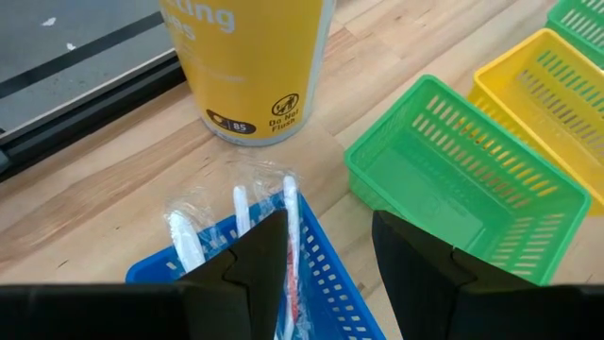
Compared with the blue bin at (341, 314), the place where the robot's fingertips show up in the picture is higher.
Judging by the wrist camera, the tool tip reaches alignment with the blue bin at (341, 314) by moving down.
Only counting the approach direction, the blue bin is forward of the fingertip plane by 55 millimetres.
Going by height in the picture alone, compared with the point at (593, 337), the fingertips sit higher.
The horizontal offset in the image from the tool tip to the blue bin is 13 millimetres right.
